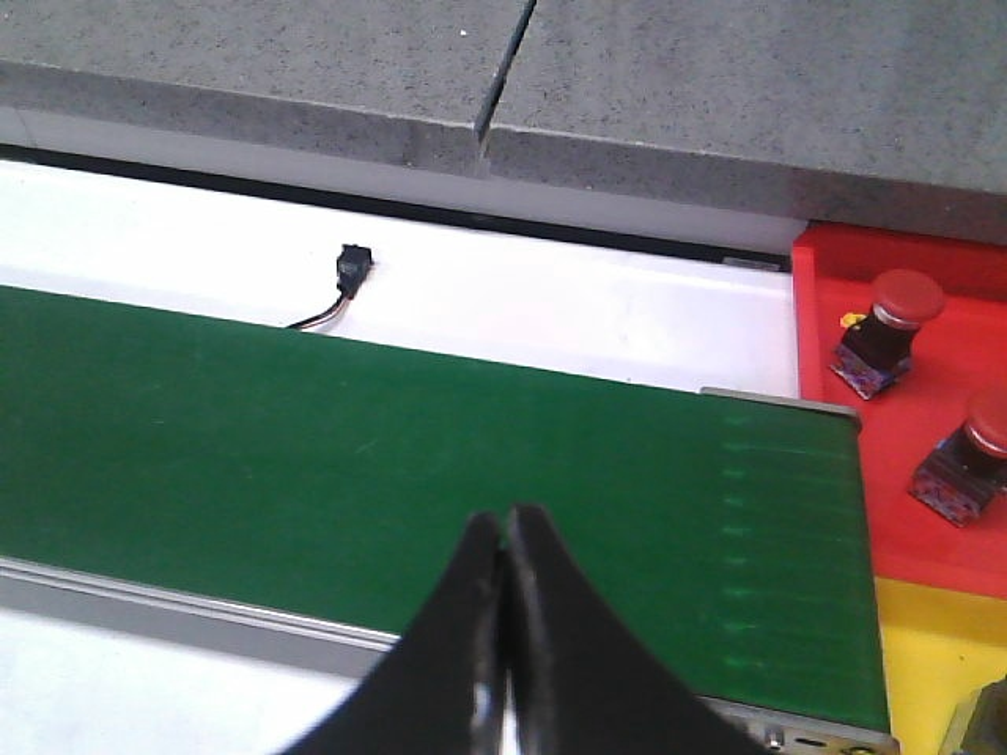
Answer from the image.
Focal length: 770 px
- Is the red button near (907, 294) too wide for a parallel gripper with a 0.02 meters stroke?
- yes
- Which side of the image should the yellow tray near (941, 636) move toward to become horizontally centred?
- left
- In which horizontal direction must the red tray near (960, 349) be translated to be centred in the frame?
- left
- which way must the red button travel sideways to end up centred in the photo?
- left
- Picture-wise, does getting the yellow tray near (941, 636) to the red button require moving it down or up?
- up
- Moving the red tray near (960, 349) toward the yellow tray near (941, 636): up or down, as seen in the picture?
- down
